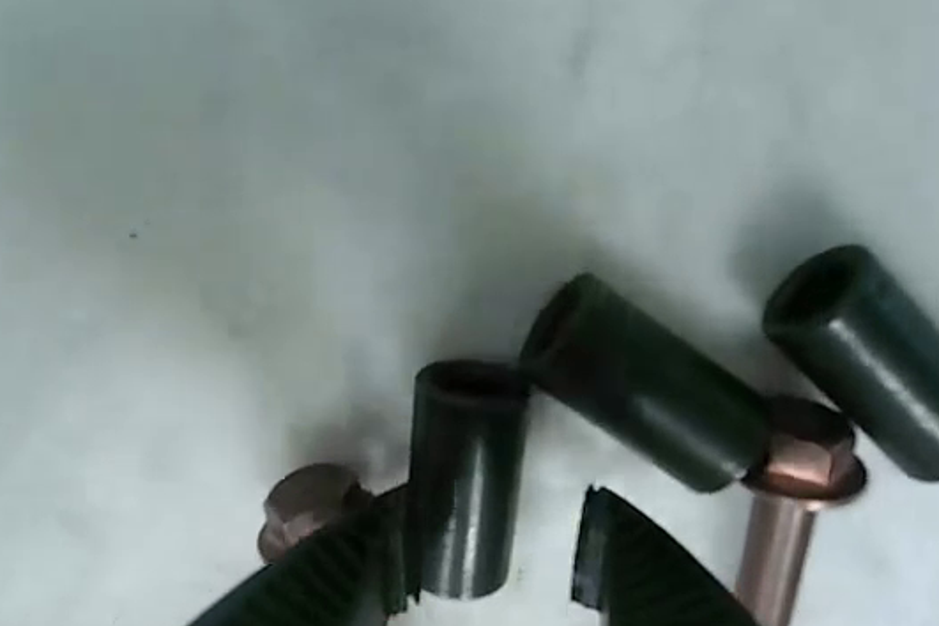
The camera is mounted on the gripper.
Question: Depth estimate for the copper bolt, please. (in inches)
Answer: 5.5 inches

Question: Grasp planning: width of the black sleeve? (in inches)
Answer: 0.7 inches

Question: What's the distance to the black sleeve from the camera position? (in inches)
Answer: 5.2 inches

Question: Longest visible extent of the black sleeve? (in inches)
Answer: 1.6 inches

